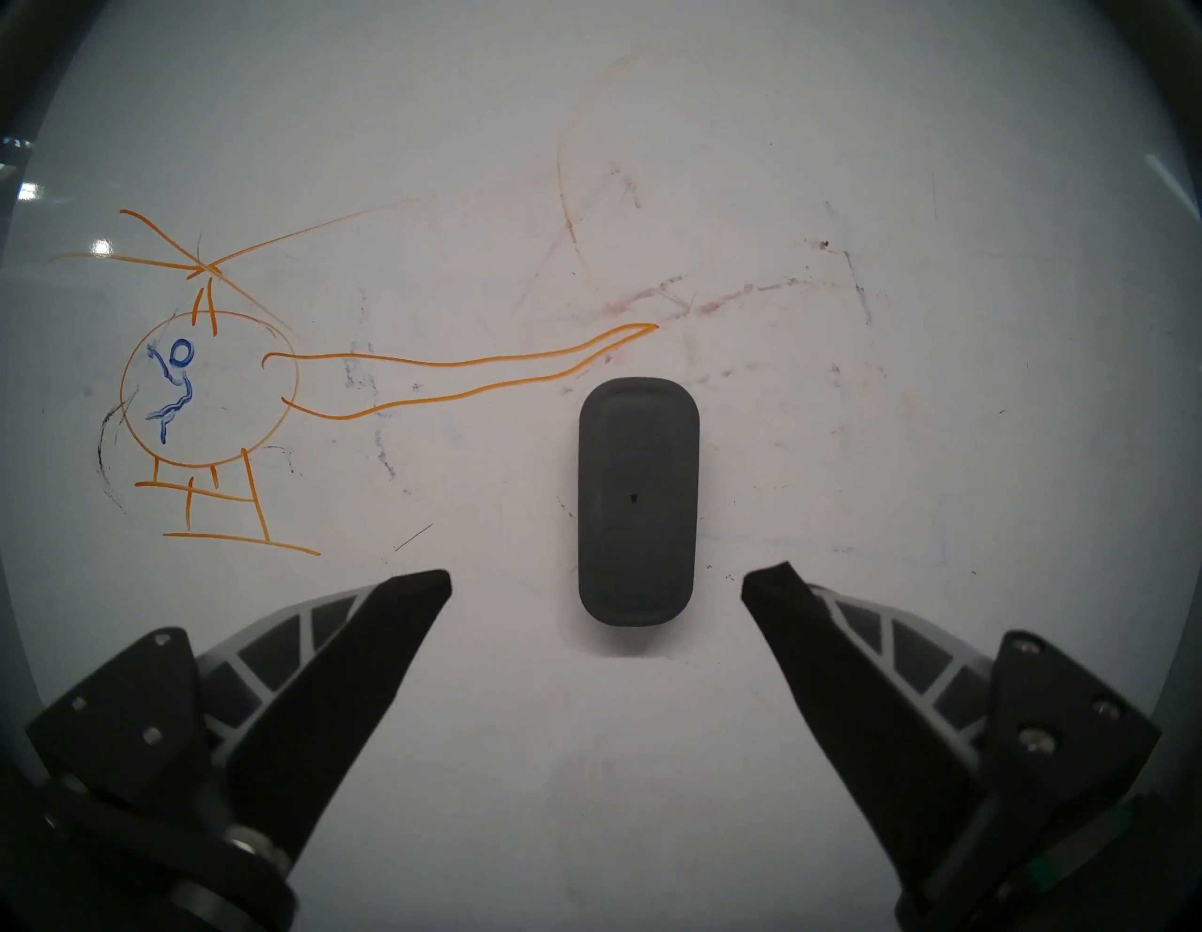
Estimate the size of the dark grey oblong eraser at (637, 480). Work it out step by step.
Actual size ≈ 12.6 cm
Opposite edges: (634, 626), (640, 377)
Size in pixels = √((640 − 634)² + (626 − 377)²) = 249 px
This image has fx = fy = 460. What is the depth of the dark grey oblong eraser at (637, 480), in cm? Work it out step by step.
Distance = focal length × actual size ÷ size in pixels = 460 × 12.6 ÷ 249 = 23.3 cm
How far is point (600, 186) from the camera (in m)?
0.228
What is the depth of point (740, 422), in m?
0.245
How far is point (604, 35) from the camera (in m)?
0.217
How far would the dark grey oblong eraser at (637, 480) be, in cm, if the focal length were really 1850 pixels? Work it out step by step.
Distance = focal length × actual size ÷ size in pixels = 1850 × 12.6 ÷ 249 = 93.6 cm
